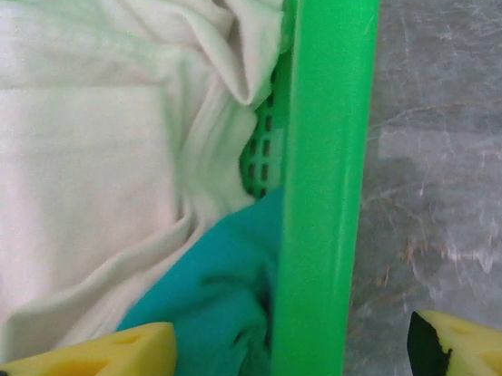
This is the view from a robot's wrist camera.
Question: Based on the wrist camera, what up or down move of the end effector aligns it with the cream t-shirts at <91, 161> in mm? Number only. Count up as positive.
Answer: 31

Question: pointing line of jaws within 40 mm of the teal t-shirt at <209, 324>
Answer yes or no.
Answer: yes

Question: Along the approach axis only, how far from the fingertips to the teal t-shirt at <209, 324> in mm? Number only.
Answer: 6

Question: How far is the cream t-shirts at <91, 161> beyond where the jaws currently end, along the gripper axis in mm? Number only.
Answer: 42

